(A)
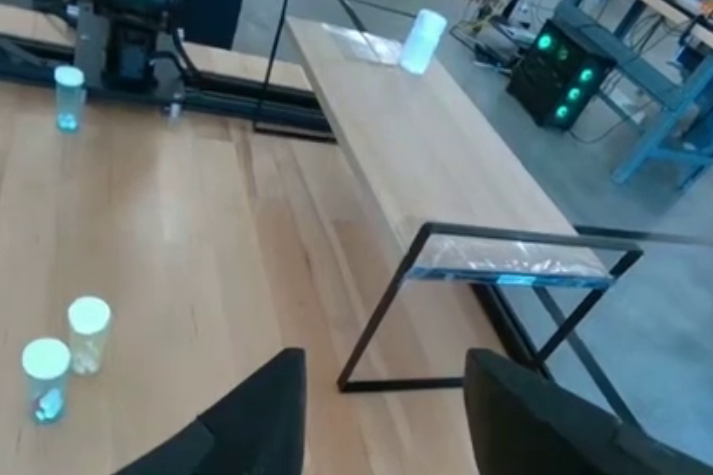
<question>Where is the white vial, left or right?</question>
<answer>left</answer>
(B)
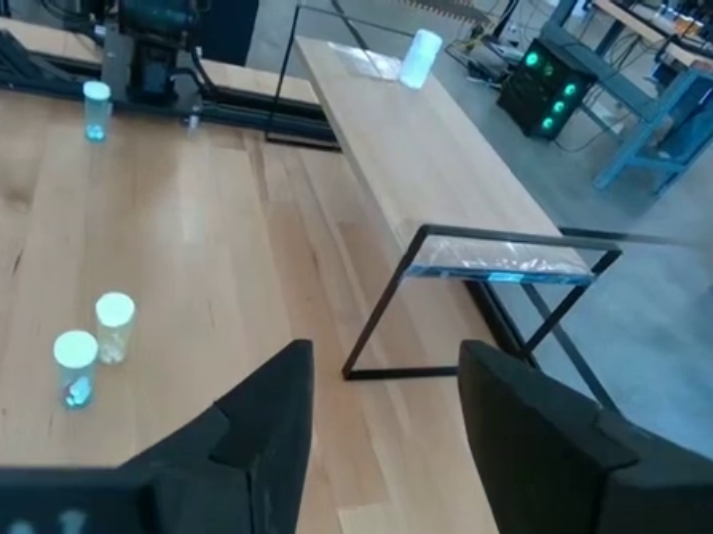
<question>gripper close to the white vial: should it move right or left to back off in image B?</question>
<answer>right</answer>
